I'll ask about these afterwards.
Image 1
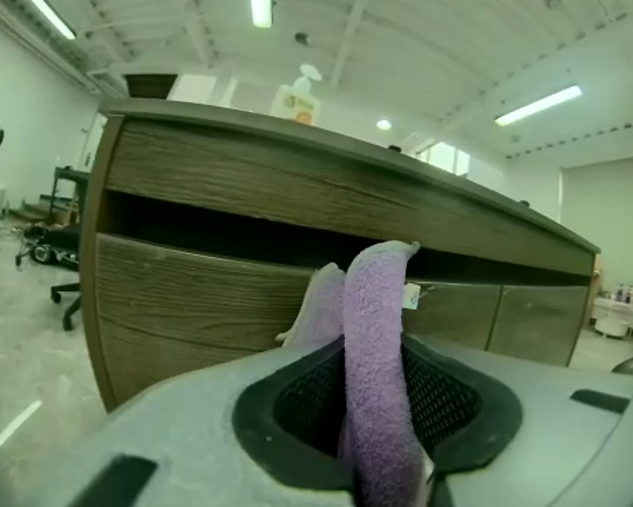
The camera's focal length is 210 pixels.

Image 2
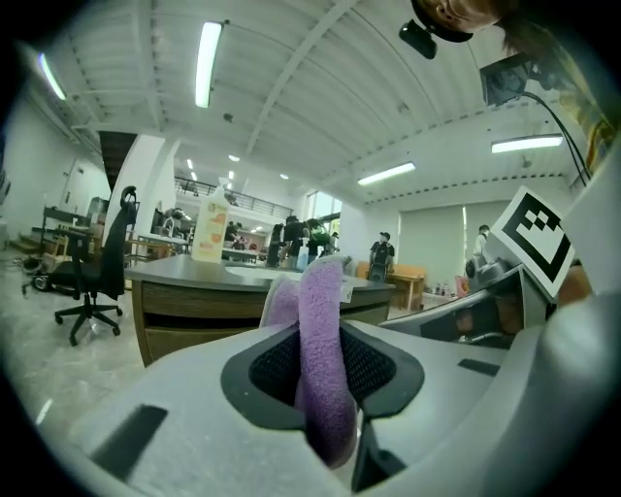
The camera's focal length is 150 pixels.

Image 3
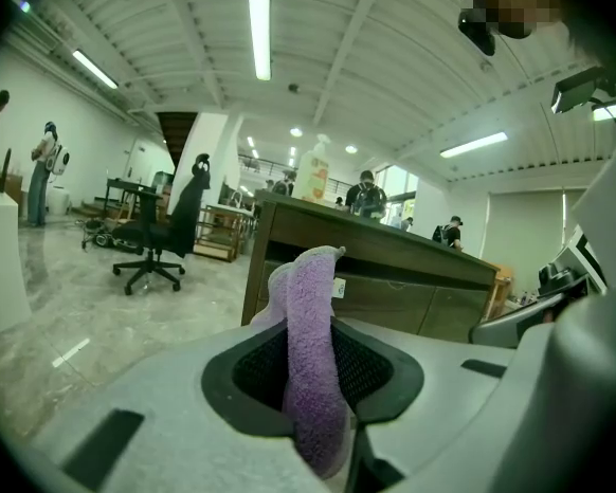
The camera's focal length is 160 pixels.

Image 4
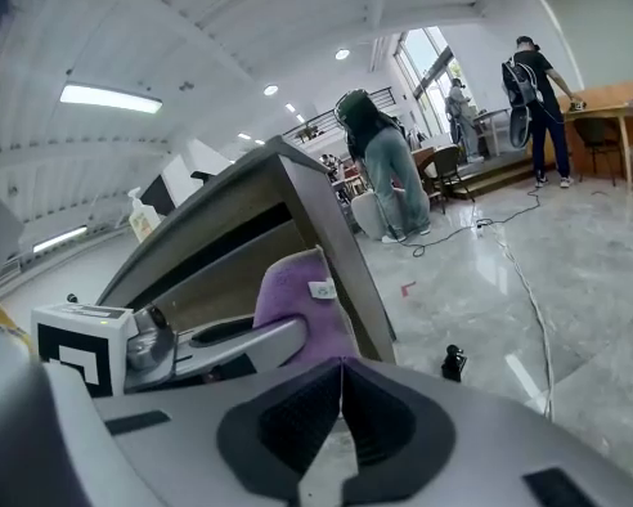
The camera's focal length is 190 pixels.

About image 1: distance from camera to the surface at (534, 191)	2.4 meters
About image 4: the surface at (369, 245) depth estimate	2.0 meters
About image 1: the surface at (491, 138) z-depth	2.5 meters
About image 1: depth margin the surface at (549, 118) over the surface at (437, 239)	1.2 meters
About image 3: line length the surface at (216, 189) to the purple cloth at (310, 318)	3.2 meters
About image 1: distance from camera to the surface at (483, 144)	2.8 meters
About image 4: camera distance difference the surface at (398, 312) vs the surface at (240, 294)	0.6 meters
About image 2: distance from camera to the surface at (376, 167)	2.7 meters
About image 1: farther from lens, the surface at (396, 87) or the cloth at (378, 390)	The surface at (396, 87)
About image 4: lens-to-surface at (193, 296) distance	0.3 meters
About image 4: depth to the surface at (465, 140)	2.5 meters
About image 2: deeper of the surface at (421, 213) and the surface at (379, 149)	The surface at (421, 213)
